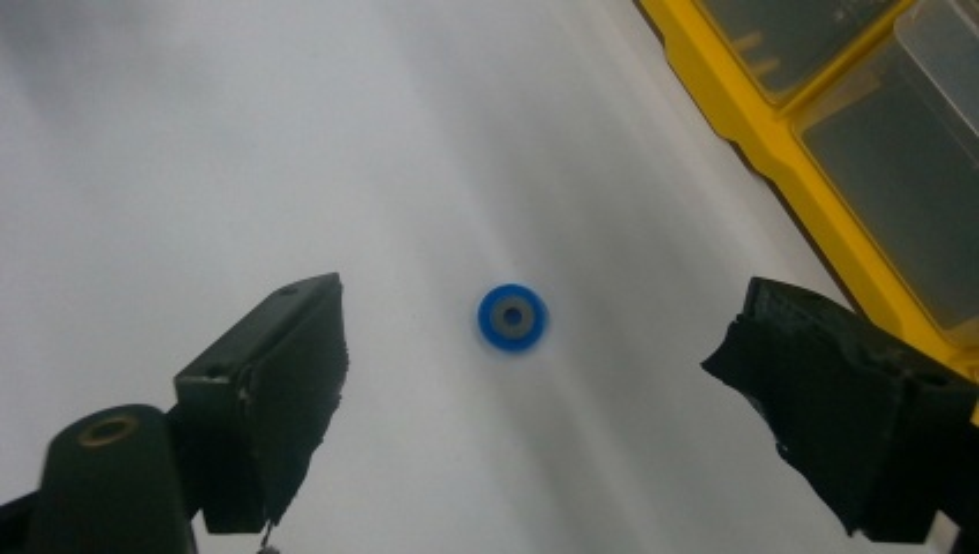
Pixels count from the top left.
the blue disc depth from viewpoint - 21.8 cm
breadth of the blue disc - 2.9 cm
